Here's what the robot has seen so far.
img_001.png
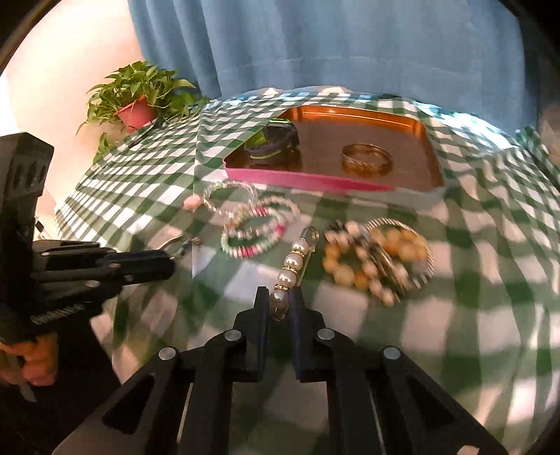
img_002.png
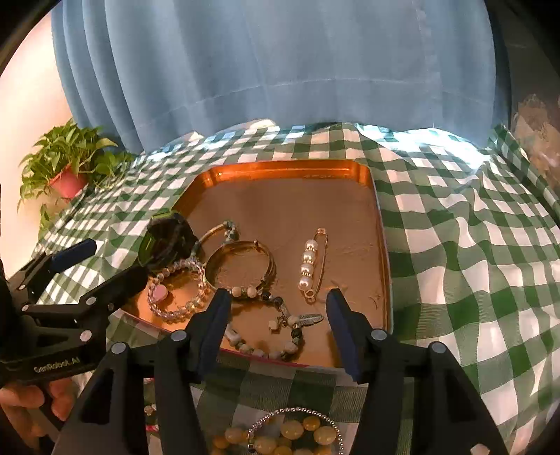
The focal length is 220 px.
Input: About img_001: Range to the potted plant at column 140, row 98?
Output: about 47.9 cm
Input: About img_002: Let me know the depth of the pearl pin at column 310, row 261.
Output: about 17.3 cm
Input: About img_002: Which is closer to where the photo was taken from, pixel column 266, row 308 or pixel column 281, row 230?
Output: pixel column 266, row 308
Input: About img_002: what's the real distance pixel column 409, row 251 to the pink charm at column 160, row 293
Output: about 23.2 cm
